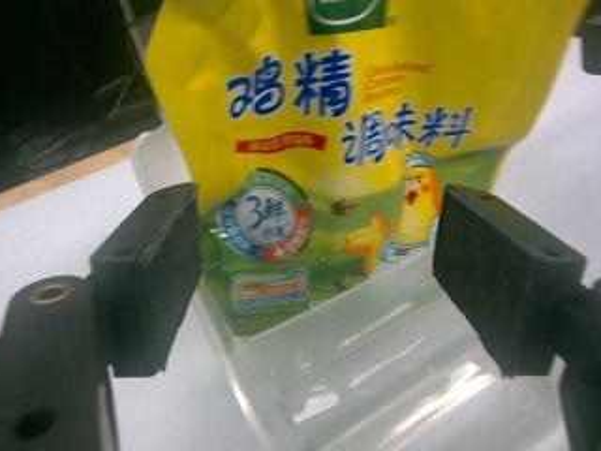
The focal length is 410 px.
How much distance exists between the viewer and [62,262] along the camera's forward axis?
11.73 inches

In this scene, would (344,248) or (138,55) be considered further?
(138,55)

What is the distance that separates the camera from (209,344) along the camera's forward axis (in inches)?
9.29

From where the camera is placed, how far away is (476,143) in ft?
0.56

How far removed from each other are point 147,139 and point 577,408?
0.753 ft

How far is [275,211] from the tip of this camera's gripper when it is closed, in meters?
0.06

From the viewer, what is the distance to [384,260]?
188mm

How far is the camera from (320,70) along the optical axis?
0.458 feet

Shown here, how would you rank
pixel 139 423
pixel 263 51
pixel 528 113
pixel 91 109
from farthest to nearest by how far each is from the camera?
pixel 91 109 → pixel 139 423 → pixel 528 113 → pixel 263 51

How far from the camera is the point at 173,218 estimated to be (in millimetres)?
89

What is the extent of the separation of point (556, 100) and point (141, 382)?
407mm

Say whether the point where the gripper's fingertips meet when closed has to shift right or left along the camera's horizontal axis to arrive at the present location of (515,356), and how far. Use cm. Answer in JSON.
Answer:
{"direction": "right", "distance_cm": 4.0}

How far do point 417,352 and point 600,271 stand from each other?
125 mm

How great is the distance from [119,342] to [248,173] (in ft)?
0.31

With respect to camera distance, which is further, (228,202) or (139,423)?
(139,423)

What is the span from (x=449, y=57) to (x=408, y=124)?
2.8cm

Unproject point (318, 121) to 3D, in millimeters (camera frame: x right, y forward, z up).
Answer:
(6, 148, 38)

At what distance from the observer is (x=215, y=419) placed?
0.21 meters

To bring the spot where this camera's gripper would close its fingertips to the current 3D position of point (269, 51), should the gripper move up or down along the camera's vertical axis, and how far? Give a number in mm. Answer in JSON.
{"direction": "up", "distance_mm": 53}

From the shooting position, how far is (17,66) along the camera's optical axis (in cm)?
141.7

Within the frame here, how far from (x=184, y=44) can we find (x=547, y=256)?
0.376ft

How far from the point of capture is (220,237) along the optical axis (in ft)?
0.58

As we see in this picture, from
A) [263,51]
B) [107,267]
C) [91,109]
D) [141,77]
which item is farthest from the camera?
[141,77]

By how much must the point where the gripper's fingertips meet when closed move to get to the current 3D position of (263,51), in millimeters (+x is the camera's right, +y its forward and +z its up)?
(-15, 27, 53)

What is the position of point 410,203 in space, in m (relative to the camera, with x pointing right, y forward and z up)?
(0.048, 0.178, 0.009)

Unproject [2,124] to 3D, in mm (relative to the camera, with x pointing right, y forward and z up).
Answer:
(-1221, 1635, 412)

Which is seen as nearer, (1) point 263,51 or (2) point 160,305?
(2) point 160,305
